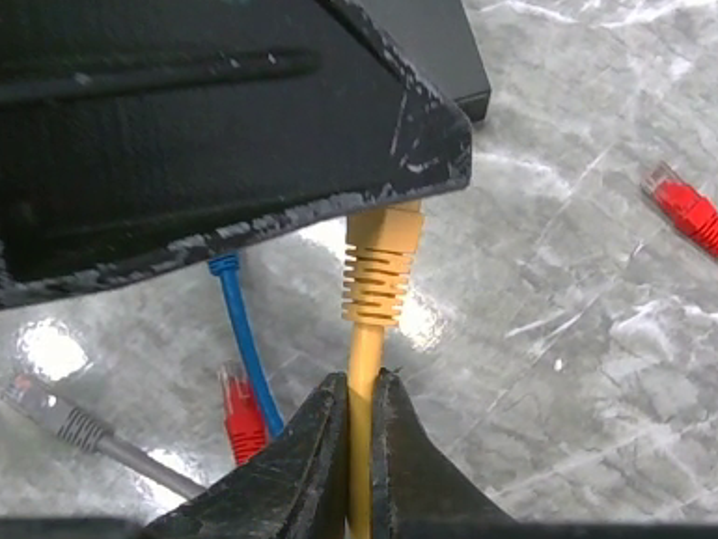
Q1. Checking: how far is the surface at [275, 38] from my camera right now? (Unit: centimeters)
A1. approximately 10.4 centimeters

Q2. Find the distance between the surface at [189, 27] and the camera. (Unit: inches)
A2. approximately 3.8 inches

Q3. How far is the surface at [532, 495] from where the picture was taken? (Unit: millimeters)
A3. approximately 265 millimeters

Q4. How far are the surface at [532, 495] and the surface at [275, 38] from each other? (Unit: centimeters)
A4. approximately 21.2 centimeters

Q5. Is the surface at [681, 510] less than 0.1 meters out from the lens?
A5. no

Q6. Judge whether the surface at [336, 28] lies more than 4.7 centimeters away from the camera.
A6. yes

